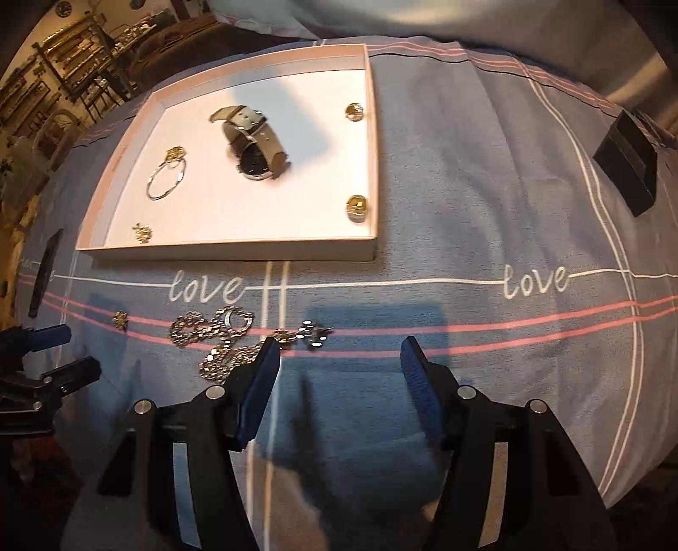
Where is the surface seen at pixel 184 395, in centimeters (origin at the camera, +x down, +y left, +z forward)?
(8.8, 11.1, 15.0)

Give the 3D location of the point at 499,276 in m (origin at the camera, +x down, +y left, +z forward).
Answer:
(0.002, -0.112, 0.157)

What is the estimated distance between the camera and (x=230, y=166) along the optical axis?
0.203 m

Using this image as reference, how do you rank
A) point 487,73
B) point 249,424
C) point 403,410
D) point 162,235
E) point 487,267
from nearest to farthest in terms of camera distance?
point 249,424, point 403,410, point 487,267, point 162,235, point 487,73

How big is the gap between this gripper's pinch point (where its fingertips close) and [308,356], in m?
0.037

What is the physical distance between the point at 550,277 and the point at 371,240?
0.143 metres

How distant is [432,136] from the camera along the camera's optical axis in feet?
0.630

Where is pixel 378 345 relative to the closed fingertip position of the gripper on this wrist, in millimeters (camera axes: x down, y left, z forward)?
(6, -23, 24)

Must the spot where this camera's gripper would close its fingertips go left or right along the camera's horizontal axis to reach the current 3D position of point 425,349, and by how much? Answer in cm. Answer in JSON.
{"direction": "right", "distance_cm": 5.2}

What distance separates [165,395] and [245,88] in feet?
1.087

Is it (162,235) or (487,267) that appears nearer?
(487,267)

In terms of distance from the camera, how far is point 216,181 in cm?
20.0

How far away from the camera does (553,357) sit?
0.130 metres

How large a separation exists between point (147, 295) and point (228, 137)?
148 millimetres

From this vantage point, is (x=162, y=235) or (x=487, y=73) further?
(x=487, y=73)

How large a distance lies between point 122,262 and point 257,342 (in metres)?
0.168

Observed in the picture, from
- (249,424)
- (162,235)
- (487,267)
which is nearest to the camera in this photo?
(249,424)

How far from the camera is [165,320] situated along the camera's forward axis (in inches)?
6.69

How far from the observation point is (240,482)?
0.124 meters

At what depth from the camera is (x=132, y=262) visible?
0.188 metres

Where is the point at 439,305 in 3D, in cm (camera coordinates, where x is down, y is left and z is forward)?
(2.0, -6.4, 15.5)

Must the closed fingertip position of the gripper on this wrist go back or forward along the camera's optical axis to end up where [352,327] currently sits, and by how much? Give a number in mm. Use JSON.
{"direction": "forward", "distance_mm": 29}

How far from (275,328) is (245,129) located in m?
0.134

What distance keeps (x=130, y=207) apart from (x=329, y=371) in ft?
0.867

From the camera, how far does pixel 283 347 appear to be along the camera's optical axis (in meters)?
0.161

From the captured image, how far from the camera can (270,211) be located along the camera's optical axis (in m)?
0.186
